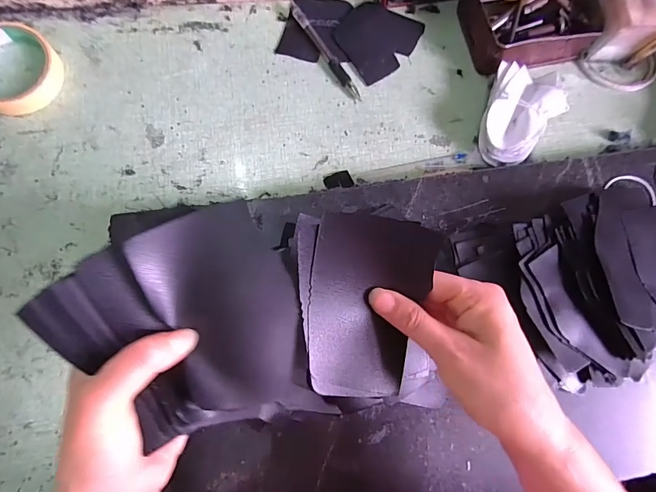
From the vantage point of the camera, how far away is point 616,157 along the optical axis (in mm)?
405

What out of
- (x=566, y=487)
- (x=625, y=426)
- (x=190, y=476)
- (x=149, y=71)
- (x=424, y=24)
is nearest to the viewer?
(x=566, y=487)

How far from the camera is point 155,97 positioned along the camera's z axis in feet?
1.305

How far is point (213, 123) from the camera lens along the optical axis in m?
0.397

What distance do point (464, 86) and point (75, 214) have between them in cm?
42.5

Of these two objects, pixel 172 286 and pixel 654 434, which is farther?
pixel 654 434

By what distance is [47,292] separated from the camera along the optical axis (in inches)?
7.47

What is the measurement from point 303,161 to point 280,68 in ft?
0.362

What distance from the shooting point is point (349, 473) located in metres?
0.322

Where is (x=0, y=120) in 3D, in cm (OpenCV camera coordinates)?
(-32.3, -12.4, 37.8)

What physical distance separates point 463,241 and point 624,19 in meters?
0.297

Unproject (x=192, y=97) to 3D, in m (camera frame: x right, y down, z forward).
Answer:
(-0.141, -0.155, 0.401)

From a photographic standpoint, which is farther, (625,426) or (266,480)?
(625,426)

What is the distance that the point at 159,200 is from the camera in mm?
376

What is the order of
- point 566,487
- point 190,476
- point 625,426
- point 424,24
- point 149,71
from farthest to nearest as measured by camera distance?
point 424,24
point 149,71
point 625,426
point 190,476
point 566,487

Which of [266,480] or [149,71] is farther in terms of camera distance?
[149,71]

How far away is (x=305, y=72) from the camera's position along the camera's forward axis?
418 mm

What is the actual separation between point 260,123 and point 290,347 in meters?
0.260

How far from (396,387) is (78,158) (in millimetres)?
365

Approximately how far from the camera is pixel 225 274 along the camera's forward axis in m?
0.217

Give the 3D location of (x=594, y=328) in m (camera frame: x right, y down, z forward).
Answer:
(0.220, 0.068, 0.319)

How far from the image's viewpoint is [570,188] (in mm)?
386

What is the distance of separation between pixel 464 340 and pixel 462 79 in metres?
0.330
